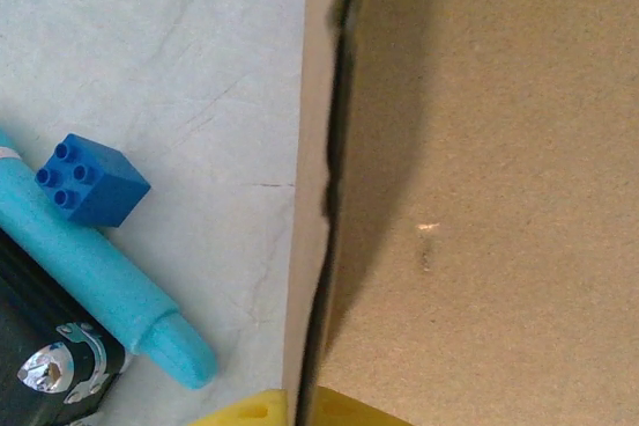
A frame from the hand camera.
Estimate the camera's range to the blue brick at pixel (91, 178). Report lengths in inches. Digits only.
8.6
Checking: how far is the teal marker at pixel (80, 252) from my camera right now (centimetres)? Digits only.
22.7
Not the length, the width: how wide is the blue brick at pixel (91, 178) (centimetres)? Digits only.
4.9
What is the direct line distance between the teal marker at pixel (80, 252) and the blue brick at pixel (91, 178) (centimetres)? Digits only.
3.8
